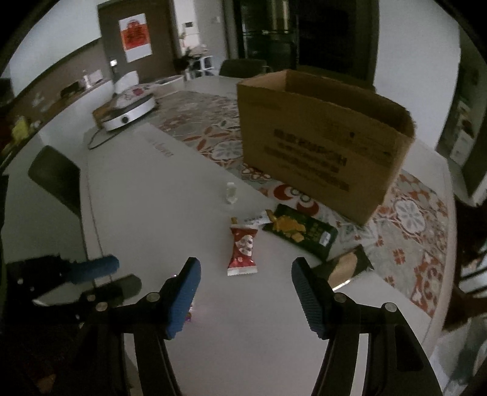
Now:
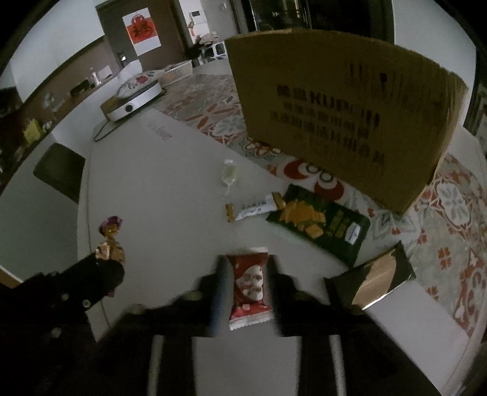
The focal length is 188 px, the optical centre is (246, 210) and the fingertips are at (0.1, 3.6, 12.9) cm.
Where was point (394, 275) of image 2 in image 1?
[355, 267]
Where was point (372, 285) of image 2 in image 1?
[340, 273]
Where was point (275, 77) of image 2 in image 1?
[273, 123]
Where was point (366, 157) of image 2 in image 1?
[336, 186]
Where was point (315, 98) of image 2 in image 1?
[302, 143]
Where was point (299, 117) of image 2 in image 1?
[288, 154]
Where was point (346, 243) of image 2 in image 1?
[320, 245]
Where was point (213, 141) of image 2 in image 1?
[213, 164]
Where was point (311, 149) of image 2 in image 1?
[295, 177]
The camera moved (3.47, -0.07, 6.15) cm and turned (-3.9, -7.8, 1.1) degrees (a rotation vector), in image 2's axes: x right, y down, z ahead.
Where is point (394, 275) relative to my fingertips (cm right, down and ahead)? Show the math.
In image 1: (355, 267)
Lens distortion: too large to triangulate
Depth ≈ 10.9 cm
Right of the camera ≈ 11.8 cm
Down from the camera ≈ 5.3 cm
Offset = (right, down, depth) - fingertips = (11.8, 5.3, 10.9) - (0.1, 3.6, 12.9) = (11.7, 1.7, -2.0) cm
If I closed now, would that point be between the fingertips? no
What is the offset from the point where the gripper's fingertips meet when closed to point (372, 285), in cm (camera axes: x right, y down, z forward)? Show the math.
In image 1: (340, 273)
Lens distortion: too large to triangulate
Depth ≈ 11.1 cm
Right of the camera ≈ 9.6 cm
Down from the camera ≈ 5.8 cm
Offset = (right, down, depth) - fingertips = (9.6, 5.8, 11.1) - (0.1, 3.6, 12.9) = (9.5, 2.2, -1.8) cm
If I closed now, would that point be between the fingertips? no
